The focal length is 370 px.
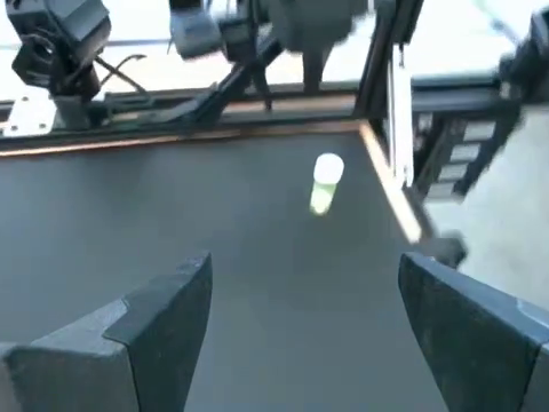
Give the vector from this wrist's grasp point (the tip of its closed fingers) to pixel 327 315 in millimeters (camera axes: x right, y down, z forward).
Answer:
(39, 79, 225)

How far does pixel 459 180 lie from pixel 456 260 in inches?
11.35

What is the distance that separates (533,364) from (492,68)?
62.4 cm

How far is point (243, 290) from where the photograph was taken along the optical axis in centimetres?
34.5

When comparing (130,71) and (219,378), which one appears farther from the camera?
(130,71)

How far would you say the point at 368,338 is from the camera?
324mm

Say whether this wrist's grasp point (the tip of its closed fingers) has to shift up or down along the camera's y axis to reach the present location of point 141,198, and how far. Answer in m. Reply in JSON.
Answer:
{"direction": "up", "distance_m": 0.028}

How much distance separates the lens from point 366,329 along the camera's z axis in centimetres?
32.9

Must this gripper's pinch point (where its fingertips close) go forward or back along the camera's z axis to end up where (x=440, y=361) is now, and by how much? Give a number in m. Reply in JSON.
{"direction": "back", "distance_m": 0.025}

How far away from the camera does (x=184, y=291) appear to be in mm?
82

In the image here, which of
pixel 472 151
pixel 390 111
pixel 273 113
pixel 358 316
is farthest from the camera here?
pixel 472 151

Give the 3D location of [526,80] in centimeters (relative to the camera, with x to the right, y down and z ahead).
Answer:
(34.7, -17.2, 51.1)

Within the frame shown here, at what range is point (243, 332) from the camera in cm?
32.1

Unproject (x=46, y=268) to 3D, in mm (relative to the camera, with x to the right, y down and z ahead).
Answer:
(-217, 59, 347)

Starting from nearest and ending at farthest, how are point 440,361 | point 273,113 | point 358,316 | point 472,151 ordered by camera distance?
point 440,361 < point 358,316 < point 273,113 < point 472,151

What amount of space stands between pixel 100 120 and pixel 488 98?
51.8 cm

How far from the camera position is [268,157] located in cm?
45.1

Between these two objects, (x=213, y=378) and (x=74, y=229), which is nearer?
(x=213, y=378)

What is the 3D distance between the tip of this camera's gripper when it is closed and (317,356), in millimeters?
231

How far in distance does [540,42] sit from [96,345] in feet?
1.92

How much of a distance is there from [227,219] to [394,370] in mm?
212

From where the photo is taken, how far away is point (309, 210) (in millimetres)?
405

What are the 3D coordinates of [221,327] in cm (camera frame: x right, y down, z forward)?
(-4.7, 10.7, 32.3)

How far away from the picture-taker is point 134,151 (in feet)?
1.46

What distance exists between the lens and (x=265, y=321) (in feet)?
1.08

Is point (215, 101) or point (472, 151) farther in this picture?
point (472, 151)

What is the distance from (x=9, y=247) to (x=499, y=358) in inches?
16.52
